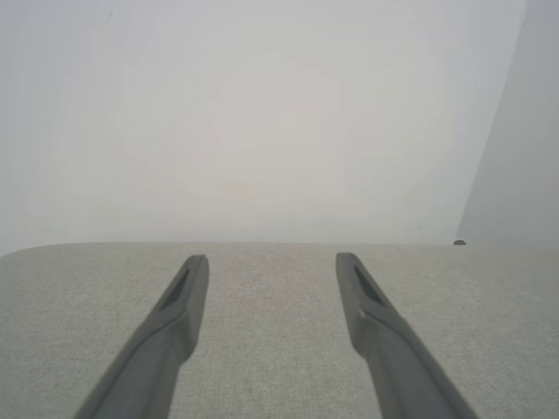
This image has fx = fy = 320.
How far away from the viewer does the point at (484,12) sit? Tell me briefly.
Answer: About 601 millimeters.
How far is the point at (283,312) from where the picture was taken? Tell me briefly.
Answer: 340 millimeters, roughly.
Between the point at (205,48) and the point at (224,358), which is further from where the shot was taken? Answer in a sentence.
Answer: My answer is the point at (205,48).
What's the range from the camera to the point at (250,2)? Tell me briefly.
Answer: Roughly 549 millimeters from the viewpoint.
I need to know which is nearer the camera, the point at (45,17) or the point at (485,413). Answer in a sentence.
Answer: The point at (485,413) sits closer.
